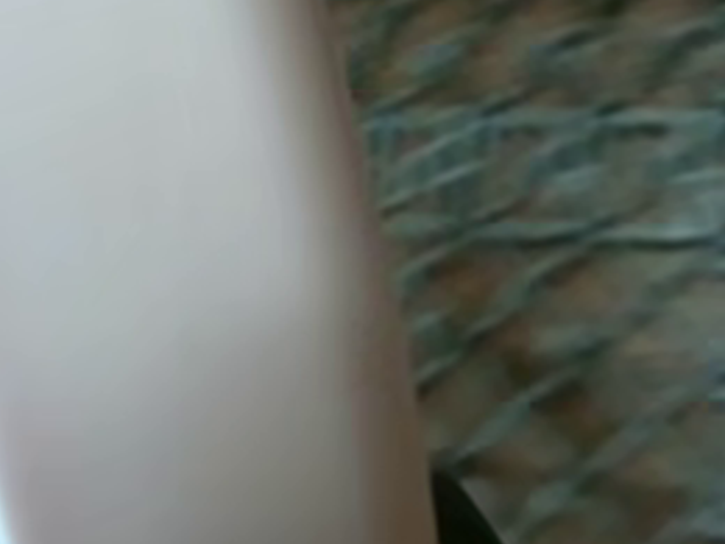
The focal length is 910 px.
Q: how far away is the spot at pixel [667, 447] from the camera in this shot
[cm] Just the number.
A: 37.4
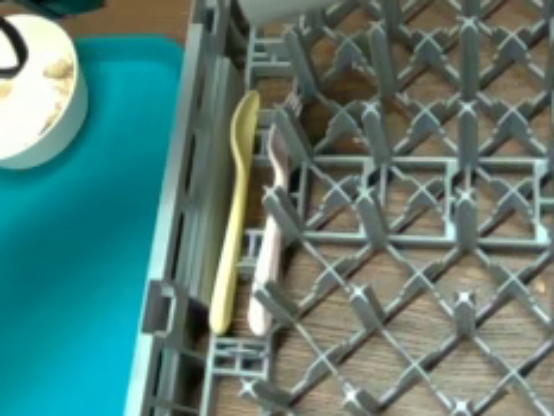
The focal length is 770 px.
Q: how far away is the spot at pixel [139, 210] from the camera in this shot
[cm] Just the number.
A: 54.1
